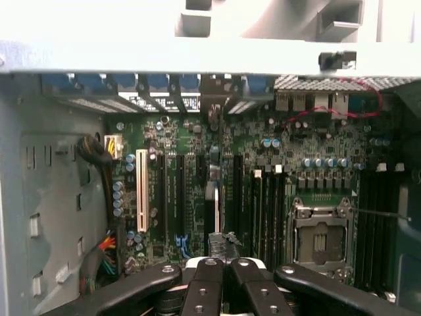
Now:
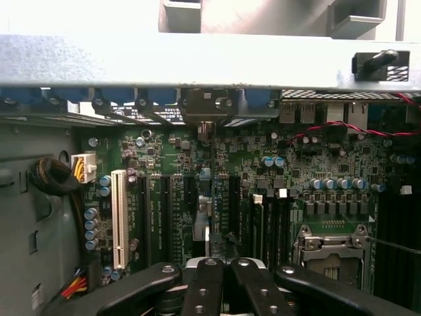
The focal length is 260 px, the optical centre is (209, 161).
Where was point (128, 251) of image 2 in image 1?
[148, 218]
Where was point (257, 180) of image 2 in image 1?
[257, 159]
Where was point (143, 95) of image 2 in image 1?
[174, 80]
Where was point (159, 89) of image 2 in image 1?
[187, 77]
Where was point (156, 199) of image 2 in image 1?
[172, 175]
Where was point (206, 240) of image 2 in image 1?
[216, 201]
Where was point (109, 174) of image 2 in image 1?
[134, 153]
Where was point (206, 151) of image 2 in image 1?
[214, 134]
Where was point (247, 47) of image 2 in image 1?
[249, 48]
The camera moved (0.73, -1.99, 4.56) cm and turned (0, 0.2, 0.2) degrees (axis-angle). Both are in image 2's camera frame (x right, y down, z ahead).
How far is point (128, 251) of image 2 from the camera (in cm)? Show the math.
Same point in image 1: (148, 218)
Lens distortion: small
Corrected for the turn = (148, 218) rotated by (0, -0.2, -0.2) degrees = (147, 218)
Disparity in y = 218 - 251 = -33 px
Pixels from centre = 218 - 161 = 57 px
Depth = (focal length * move down - pixels from centre * move ahead) / disparity = (260 * (-1.99) - 57 * 4.56) / (-33) = (-517.4 - 259.92) / (-33) = -777.32 / (-33) = 23.6 cm
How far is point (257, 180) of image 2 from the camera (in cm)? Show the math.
Same point in image 1: (257, 159)
Lens distortion: small
Corrected for the turn = (257, 159) rotated by (0, -0.2, -0.2) degrees = (256, 159)
Disparity in y = 159 - 180 = -21 px
Pixels from centre = 159 - 161 = -2 px
Depth = (focal length * move down - pixels from centre * move ahead) / disparity = (260 * (-1.99) - (-2) * 4.56) / (-21) = (-517.4 - (-9.12)) / (-21) = -508.28 / (-21) = 24.2 cm
